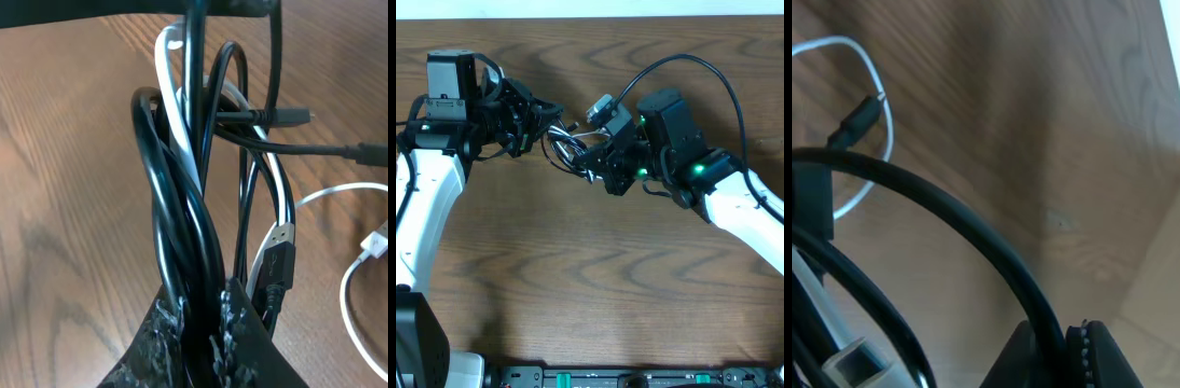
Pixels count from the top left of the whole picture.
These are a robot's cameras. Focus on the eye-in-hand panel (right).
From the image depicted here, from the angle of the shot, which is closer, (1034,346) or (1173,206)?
(1034,346)

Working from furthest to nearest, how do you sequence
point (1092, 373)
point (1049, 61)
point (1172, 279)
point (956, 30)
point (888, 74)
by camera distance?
1. point (1172, 279)
2. point (1049, 61)
3. point (956, 30)
4. point (888, 74)
5. point (1092, 373)

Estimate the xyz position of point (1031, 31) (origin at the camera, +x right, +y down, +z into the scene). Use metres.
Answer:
(0.040, -0.137, 0.369)

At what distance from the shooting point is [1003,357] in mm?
75

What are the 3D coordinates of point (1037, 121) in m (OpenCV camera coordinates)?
(0.051, -0.071, 0.428)

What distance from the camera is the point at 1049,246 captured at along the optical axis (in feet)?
1.845

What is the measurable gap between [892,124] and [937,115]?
39 mm

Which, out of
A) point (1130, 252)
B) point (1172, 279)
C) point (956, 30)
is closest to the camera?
point (956, 30)

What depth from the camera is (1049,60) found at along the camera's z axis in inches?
15.85

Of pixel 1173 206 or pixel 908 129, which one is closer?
pixel 908 129

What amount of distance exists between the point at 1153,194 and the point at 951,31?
0.632 meters

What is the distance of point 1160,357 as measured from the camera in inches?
35.36

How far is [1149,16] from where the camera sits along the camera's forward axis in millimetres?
518

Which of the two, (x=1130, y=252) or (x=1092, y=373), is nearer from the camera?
(x=1092, y=373)

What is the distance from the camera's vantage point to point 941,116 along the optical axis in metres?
0.334

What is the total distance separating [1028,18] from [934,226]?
188 millimetres

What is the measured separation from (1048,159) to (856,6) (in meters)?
0.267

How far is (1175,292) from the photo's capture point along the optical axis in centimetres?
91.6

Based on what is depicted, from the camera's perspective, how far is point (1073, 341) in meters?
0.085

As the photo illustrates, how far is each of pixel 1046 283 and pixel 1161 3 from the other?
1.310 ft

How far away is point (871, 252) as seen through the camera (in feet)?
1.111

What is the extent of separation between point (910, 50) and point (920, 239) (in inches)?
5.99

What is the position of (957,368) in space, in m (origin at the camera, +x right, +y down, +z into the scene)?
(-0.030, 0.197, 0.508)
